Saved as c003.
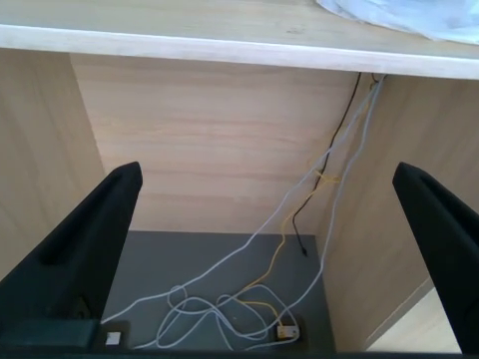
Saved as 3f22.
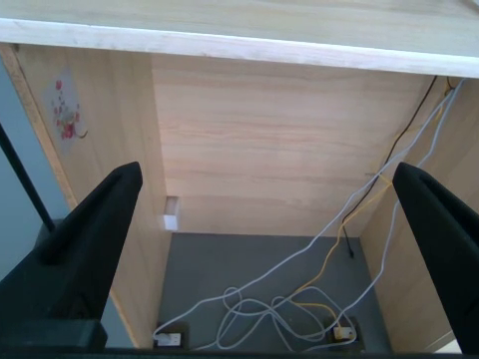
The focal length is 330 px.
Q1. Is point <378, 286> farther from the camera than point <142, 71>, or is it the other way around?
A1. Point <378, 286>.

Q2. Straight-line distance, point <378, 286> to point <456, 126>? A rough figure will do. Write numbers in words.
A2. Fifty-nine centimetres.

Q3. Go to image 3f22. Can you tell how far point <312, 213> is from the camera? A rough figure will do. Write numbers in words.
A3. One hundred thirteen centimetres.

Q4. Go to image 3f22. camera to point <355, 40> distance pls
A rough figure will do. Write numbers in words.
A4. Twenty-seven centimetres.

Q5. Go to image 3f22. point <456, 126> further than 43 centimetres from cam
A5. Yes.

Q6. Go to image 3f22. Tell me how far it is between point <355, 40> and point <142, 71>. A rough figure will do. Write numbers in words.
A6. Fifty-one centimetres.

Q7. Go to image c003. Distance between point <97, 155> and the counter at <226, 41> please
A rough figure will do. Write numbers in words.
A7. Seventy-six centimetres.

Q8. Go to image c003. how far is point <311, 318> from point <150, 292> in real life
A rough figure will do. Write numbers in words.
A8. Fifty-two centimetres.

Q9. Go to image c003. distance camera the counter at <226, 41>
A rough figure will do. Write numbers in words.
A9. Twenty-six centimetres.

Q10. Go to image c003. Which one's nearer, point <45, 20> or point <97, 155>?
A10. Point <45, 20>.

